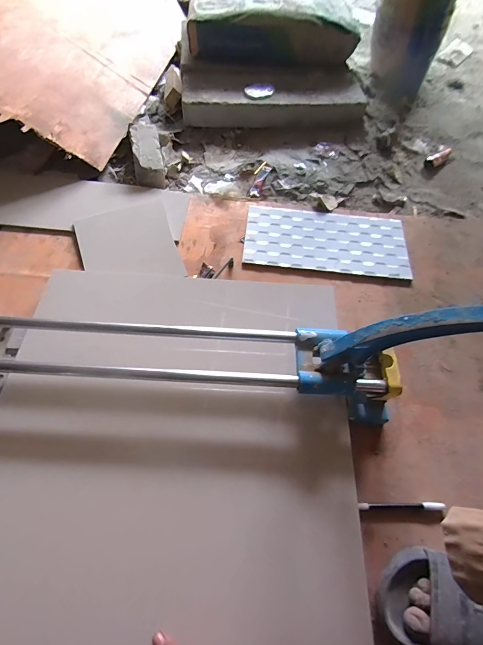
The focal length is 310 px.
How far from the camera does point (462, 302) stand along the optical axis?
2.196 feet

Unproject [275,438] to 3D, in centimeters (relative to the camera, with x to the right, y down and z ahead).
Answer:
(5.7, 19.2, 51.2)

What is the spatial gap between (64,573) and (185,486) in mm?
186

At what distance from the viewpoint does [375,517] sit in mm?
484

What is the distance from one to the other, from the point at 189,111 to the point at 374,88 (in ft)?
2.31

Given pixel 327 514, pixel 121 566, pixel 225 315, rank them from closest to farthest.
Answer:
pixel 121 566, pixel 327 514, pixel 225 315

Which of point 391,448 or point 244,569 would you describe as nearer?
point 244,569

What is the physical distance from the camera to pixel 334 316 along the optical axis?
65.3cm

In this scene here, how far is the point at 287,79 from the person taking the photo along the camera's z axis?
0.98 meters

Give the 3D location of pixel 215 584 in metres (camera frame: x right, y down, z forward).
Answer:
(-0.037, 0.369, 0.435)

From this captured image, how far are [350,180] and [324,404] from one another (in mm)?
682

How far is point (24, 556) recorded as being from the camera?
0.42 m

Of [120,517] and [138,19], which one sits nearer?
[120,517]

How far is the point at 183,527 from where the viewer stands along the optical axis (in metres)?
0.46

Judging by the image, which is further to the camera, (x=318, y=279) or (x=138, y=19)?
(x=138, y=19)

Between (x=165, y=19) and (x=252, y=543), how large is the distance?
1674 mm

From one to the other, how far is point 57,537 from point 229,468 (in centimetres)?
25.7

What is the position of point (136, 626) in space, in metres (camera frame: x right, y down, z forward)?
(-0.136, 0.393, 0.399)

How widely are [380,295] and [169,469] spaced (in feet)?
1.82

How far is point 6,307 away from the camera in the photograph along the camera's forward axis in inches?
25.35

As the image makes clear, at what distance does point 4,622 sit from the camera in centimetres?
39.0

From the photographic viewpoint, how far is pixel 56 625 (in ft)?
1.29

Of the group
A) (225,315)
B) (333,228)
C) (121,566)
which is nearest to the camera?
(121,566)
